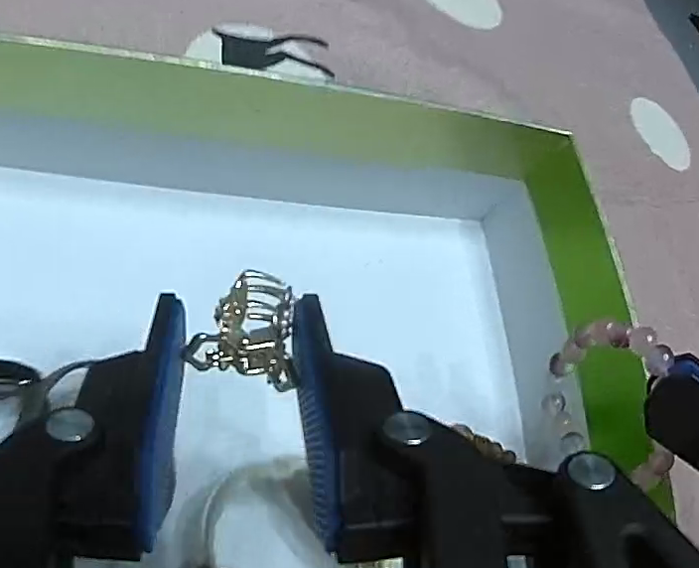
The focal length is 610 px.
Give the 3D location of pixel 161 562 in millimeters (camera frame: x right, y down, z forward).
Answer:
(-56, 94, 180)

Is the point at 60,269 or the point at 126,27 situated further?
the point at 126,27

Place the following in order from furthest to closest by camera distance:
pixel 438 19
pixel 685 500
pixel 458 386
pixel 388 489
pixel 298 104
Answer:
pixel 438 19
pixel 685 500
pixel 458 386
pixel 298 104
pixel 388 489

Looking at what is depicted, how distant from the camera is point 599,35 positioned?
455 millimetres

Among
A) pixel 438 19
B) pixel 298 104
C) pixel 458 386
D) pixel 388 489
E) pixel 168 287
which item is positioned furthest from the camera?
pixel 438 19

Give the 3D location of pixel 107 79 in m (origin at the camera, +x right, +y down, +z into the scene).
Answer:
(-0.075, -0.062, 0.171)

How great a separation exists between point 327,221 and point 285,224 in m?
0.019

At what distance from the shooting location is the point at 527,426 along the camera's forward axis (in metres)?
0.257

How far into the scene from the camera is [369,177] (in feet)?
0.803

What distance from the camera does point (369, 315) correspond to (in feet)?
0.827

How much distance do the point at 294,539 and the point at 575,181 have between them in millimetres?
173

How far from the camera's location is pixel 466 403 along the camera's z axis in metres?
0.254

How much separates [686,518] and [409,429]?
29.5 centimetres

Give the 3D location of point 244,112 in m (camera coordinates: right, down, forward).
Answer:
(-0.035, -0.057, 0.196)

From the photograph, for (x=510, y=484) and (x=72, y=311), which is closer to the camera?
(x=510, y=484)

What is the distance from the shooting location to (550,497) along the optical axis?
80 millimetres

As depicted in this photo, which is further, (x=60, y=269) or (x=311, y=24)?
(x=311, y=24)

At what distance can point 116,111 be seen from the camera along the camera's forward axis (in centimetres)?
18.5

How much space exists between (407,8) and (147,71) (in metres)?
0.237

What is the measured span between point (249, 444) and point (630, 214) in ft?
0.923

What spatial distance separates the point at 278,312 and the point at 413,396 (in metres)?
0.134

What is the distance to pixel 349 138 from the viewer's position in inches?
8.60

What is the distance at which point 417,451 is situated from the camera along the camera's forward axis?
0.269 feet
